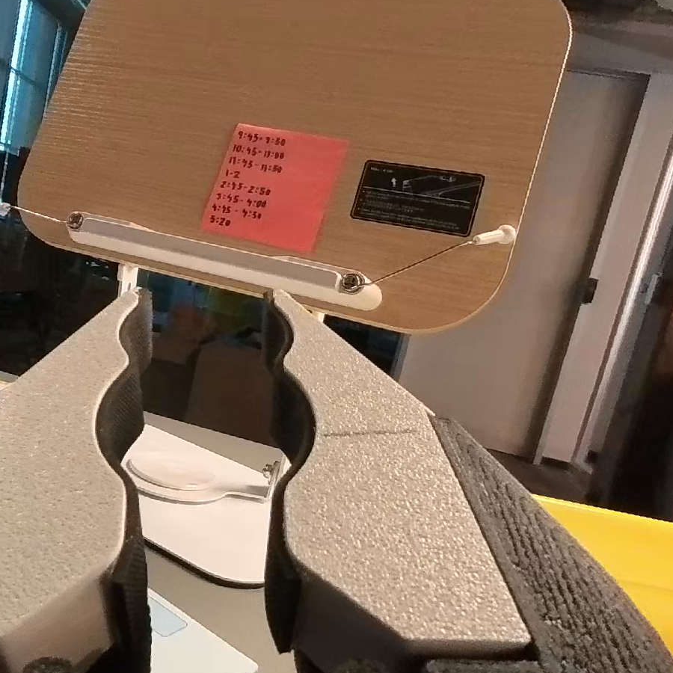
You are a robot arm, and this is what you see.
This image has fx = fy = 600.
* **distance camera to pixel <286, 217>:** 0.39 m.
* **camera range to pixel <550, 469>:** 4.07 m.
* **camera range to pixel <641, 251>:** 4.40 m.
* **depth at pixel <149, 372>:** 3.06 m.
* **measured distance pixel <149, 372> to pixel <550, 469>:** 2.56 m.
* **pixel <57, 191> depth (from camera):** 0.41 m.
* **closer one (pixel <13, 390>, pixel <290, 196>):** Pixel <13, 390>.
